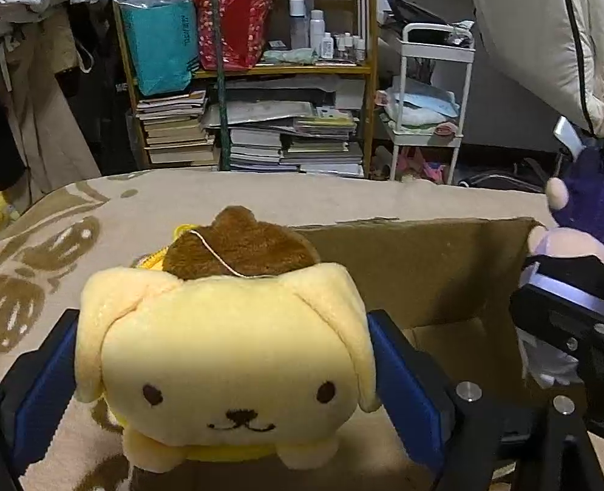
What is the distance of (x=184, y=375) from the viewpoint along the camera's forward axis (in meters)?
0.08

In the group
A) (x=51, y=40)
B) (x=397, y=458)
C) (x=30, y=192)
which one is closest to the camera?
(x=397, y=458)

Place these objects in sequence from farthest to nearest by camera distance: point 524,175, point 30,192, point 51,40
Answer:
point 524,175
point 30,192
point 51,40

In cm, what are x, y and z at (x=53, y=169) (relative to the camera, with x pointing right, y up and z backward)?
(-70.6, 21.1, -88.5)

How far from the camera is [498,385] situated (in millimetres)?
245

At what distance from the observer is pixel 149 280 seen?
3.76 inches

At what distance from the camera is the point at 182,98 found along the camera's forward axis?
905 millimetres

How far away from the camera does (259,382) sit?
3.43 inches

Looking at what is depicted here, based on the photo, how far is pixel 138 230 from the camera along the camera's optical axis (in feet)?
1.23

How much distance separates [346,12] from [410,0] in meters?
0.24

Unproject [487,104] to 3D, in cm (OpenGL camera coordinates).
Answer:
(74.4, 51.1, -124.9)

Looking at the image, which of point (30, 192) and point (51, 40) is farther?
point (30, 192)

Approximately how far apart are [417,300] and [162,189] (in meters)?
0.33

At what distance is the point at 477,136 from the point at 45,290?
149.5 cm

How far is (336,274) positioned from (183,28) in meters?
0.91

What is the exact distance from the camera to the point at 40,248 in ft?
1.13

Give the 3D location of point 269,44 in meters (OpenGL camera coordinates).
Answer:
(-0.076, 0.587, -0.988)

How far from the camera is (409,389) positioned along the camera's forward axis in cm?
8.3

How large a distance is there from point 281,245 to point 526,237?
209 mm

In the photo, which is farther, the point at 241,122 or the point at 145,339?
the point at 241,122

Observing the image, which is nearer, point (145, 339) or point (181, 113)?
point (145, 339)

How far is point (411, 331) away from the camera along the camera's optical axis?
0.937 feet
